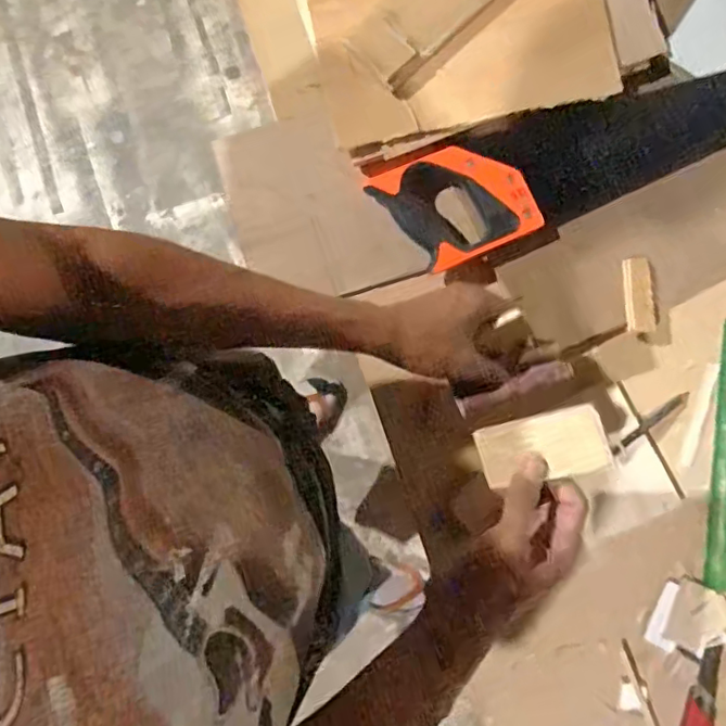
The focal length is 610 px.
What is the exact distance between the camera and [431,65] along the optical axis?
55.0cm

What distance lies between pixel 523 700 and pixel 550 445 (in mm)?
295

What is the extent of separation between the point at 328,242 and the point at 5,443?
1.425 feet

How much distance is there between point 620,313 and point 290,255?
12.95 inches

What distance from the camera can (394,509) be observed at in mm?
1323

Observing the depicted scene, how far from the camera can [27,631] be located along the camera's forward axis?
217 mm

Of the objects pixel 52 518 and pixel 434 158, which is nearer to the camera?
pixel 52 518

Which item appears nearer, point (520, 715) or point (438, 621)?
point (438, 621)

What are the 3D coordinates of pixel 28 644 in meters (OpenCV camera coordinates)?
(-0.110, 0.090, 0.217)

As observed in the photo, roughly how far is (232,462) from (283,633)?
96mm

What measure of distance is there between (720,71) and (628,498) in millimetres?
426

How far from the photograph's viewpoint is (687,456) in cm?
59.2

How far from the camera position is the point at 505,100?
1.868 feet

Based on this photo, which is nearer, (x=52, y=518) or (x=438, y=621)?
(x=52, y=518)

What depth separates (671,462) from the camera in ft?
1.940

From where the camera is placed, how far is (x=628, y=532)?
58.8 cm

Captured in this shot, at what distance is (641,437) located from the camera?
0.579 m

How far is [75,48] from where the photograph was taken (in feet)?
4.332

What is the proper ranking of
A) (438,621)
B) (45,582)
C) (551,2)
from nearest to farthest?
1. (45,582)
2. (438,621)
3. (551,2)

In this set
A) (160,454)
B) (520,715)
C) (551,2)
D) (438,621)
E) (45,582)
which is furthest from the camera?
(520,715)

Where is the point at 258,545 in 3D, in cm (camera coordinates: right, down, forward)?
(-5.8, 9.9, 36.2)

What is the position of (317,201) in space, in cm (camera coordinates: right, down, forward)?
(-4.6, -17.1, 61.5)

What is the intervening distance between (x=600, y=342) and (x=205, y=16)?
1171mm
